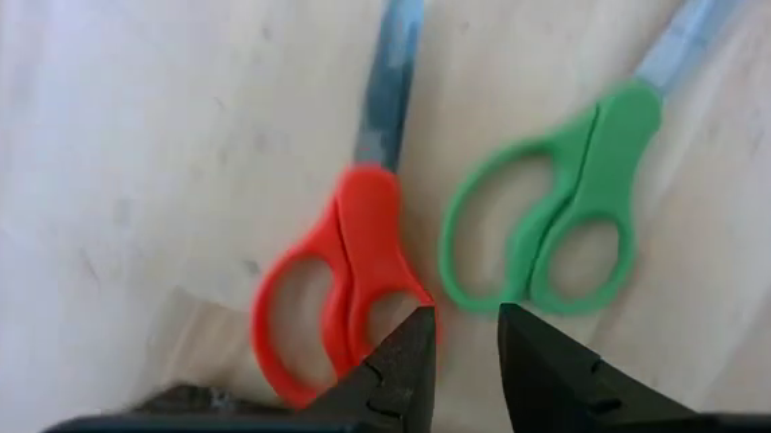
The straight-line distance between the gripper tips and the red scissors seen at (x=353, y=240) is 3.8 centimeters.
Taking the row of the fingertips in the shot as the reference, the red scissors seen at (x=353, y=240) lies above it.
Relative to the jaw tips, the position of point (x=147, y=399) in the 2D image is lower.
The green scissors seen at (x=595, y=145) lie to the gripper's right.
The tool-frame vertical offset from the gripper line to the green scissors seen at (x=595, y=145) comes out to 4.1 centimeters up.
